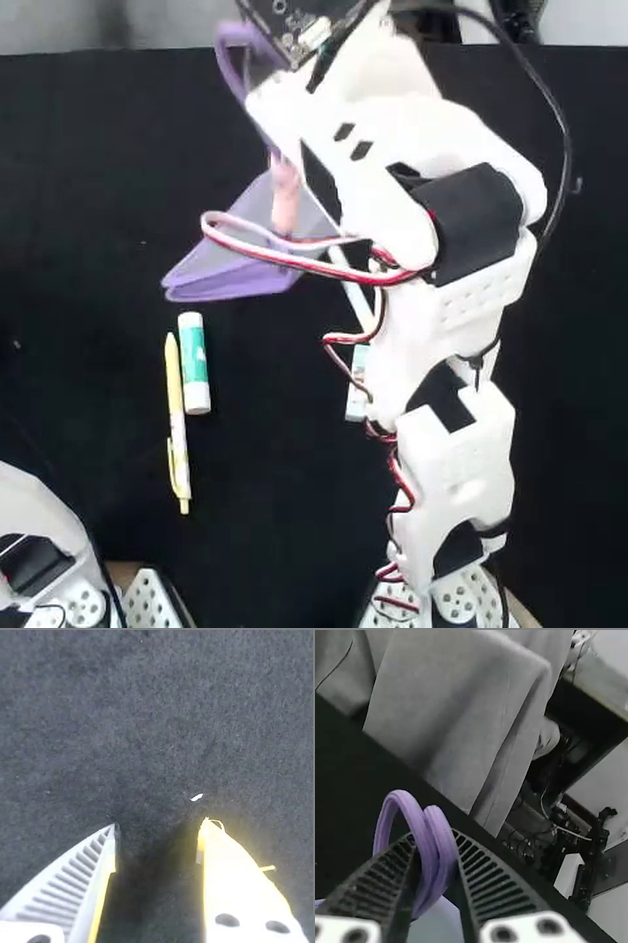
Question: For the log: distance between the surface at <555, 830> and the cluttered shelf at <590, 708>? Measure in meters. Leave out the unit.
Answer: 0.64

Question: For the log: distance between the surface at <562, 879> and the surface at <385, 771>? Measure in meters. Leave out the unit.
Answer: 1.00

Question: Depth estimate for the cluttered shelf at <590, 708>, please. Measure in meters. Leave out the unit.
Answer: 1.40

